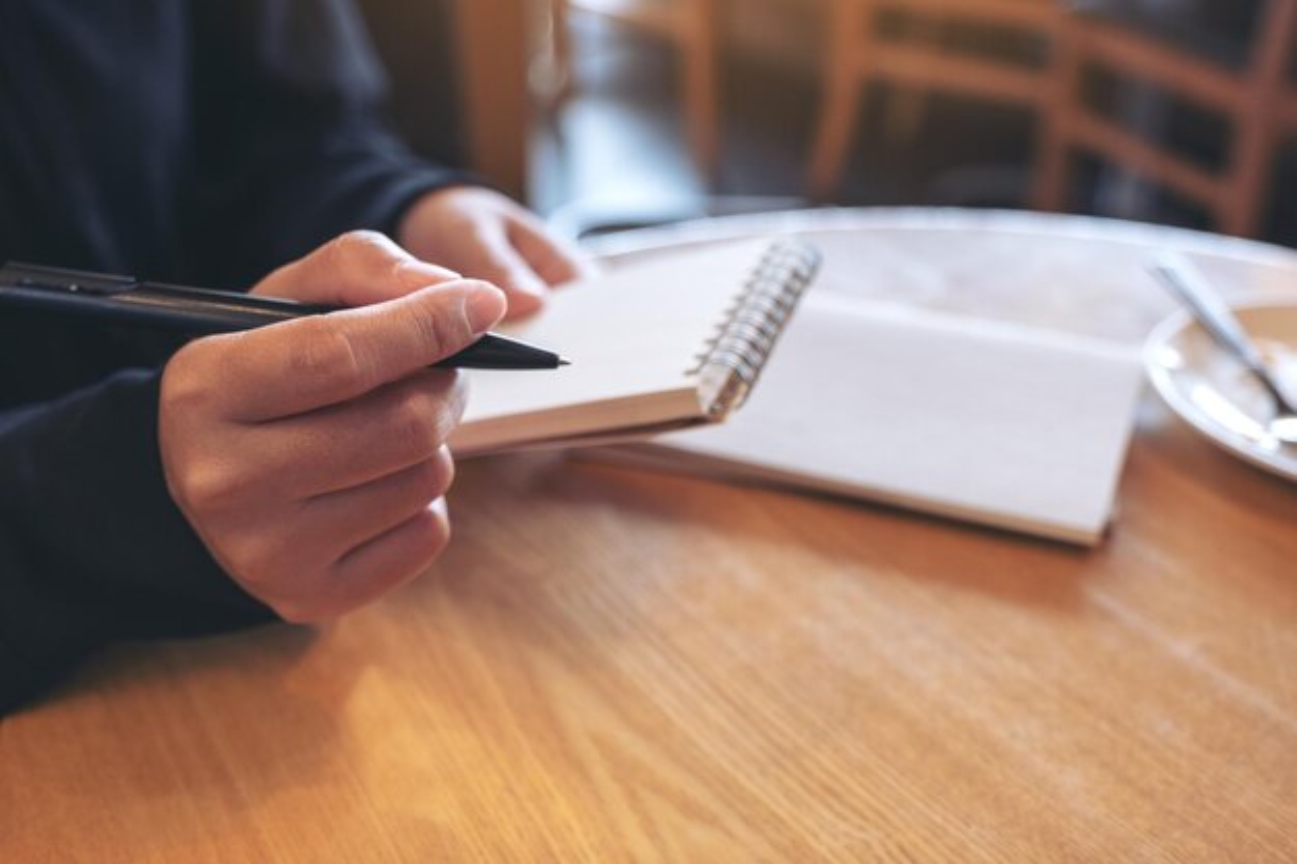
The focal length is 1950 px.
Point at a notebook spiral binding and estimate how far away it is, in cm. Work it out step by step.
Pixel: (755, 326)
Opposite edges: (707, 413), (802, 241)
Apparent size = √((802 - 707)² + (413 - 241)²) = 196 px
Real size ≈ 5.8 cm
Depth = focal length · real size / apparent size = 1950 · 5.8 / 196 = 57.7 cm
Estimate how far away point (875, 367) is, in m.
0.673
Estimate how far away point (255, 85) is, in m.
0.765
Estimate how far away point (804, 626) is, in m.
0.572
